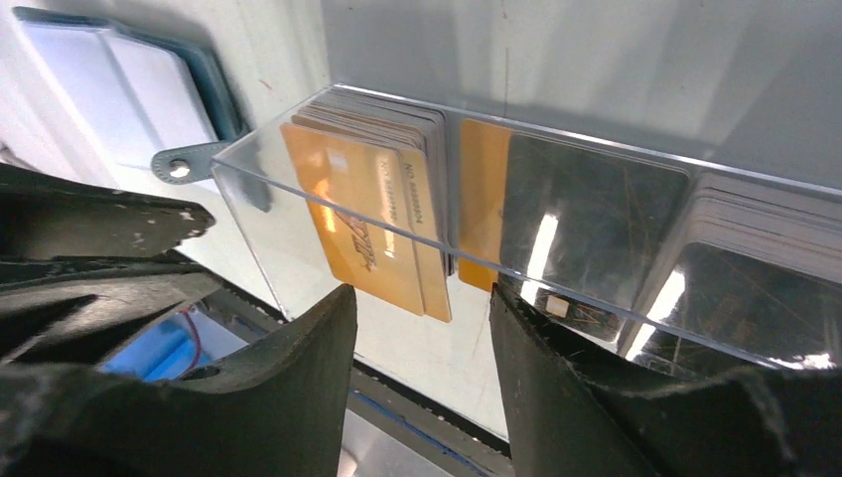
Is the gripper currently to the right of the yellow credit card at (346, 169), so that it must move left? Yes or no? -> yes
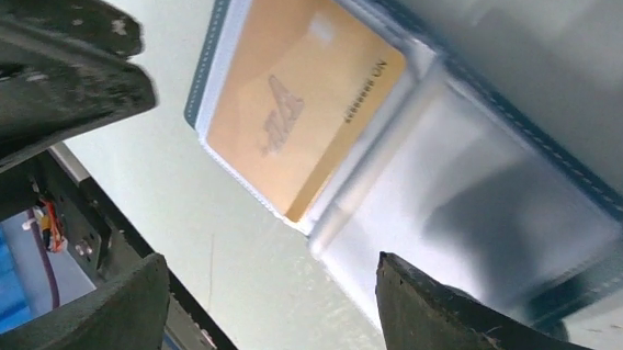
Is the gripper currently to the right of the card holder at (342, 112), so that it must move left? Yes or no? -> no
